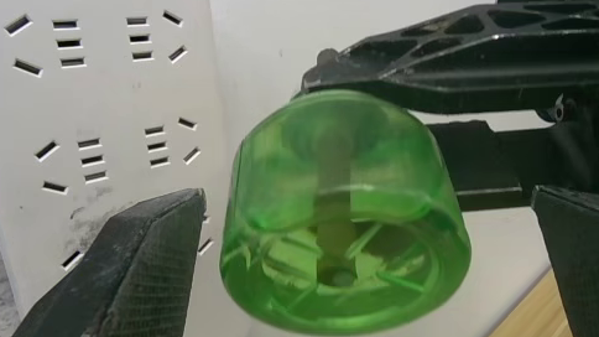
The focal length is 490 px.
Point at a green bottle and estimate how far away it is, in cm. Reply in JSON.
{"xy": [345, 238], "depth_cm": 8.6}
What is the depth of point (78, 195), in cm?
18.5
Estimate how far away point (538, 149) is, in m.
0.137
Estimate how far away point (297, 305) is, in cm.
9.4
